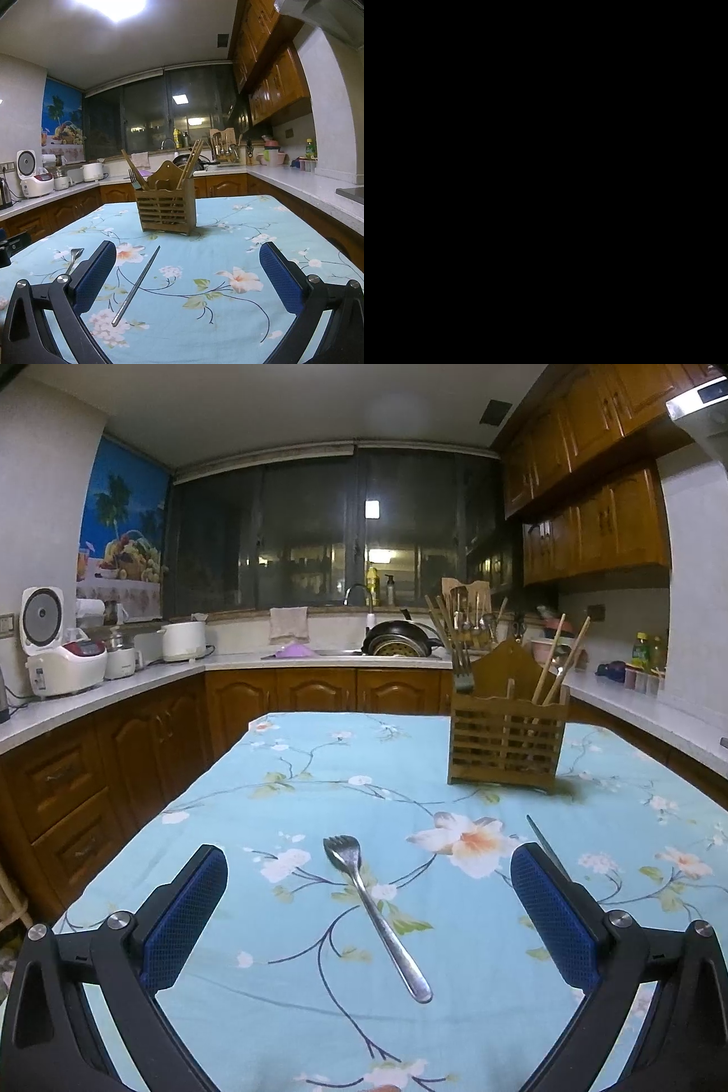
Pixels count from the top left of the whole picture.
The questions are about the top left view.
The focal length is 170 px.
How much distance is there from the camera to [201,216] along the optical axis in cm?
49.5

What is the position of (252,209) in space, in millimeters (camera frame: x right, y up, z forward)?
(215, -84, 492)

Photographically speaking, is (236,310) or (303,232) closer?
(236,310)

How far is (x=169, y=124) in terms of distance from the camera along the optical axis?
6.817 feet

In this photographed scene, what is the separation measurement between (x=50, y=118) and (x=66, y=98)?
43.8cm

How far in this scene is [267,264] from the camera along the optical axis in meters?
0.087

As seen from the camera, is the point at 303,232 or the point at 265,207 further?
the point at 265,207

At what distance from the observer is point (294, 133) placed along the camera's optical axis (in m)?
1.256

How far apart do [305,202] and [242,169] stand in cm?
87.6

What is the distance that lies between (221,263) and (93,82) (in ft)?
8.812

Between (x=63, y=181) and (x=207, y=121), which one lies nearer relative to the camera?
(x=63, y=181)

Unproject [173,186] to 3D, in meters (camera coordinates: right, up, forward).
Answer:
(-0.023, -0.010, 0.441)

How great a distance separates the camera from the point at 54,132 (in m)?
1.573

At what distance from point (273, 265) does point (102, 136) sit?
8.169ft

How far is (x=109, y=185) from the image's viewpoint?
155.6 cm

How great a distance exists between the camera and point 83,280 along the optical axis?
62mm

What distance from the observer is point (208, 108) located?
199.3cm
